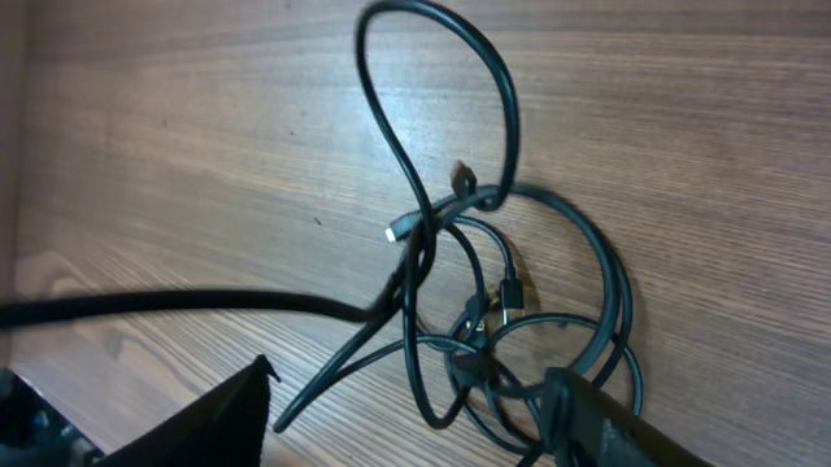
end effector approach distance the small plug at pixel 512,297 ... 170 millimetres.
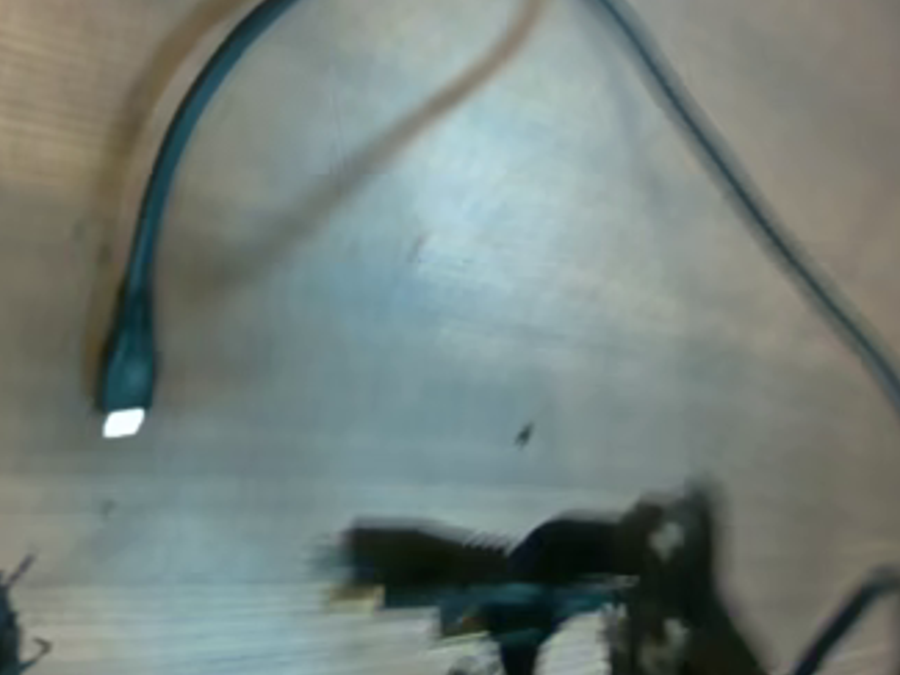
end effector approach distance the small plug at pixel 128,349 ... 148 millimetres.
